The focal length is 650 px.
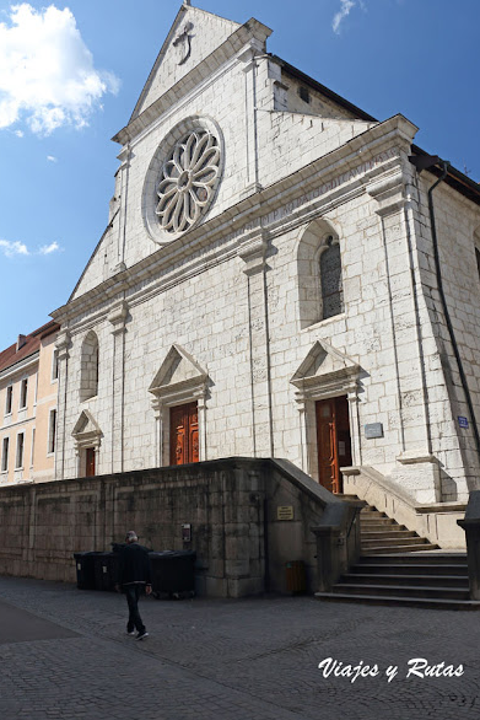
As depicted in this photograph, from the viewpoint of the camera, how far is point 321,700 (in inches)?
214

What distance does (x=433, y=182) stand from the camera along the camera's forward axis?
1653 centimetres

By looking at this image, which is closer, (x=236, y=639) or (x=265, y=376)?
(x=236, y=639)

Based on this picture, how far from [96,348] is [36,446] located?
7.90 meters

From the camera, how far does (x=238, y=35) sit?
21.0m

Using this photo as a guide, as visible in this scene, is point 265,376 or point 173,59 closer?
point 265,376

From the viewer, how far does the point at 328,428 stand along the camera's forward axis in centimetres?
1684

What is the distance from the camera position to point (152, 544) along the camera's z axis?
1357cm

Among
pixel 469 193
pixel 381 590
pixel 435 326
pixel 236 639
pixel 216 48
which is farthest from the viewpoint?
pixel 216 48

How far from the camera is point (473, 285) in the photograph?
55.9ft

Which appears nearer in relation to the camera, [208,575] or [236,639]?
[236,639]

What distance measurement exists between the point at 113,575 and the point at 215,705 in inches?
358

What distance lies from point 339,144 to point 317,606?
11.9 meters

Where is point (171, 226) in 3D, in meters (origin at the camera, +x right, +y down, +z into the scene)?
(-2.49, -4.83, 23.63)

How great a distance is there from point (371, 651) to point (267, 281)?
511 inches

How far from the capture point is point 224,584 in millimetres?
11651

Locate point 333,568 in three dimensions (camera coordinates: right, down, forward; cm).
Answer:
(153, 341, 1075)

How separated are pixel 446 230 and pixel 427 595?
1003cm

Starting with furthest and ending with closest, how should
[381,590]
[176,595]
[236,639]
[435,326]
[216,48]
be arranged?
1. [216,48]
2. [435,326]
3. [176,595]
4. [381,590]
5. [236,639]

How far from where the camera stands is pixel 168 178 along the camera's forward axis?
24.3m

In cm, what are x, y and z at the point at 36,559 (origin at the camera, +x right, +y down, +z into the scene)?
(-561, 549, 1803)

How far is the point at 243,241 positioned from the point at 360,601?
12.2m

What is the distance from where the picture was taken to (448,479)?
13.5m
